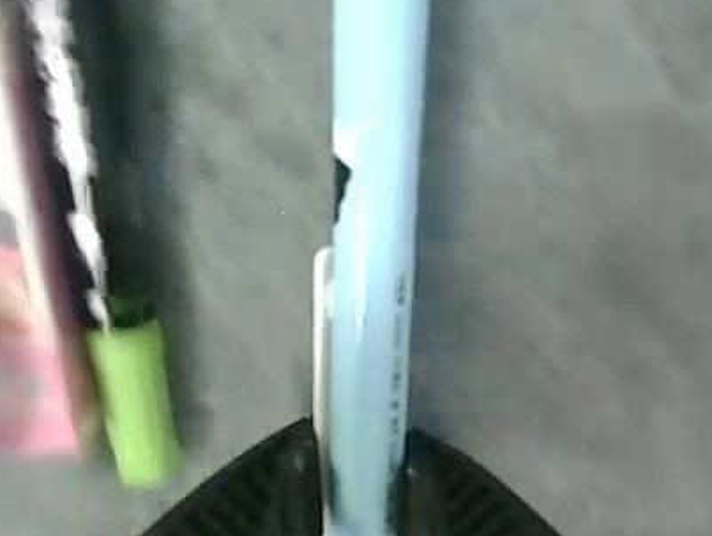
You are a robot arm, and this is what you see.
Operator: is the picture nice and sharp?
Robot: no, it's fairly blurry and low quality, especially toward the left side.
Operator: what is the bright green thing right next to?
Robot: a pink item on its left
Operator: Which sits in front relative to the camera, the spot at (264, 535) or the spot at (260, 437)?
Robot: spot at (264, 535)
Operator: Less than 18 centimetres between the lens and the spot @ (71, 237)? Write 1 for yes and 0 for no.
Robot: 1
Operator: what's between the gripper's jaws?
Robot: a light blue pen-like stick
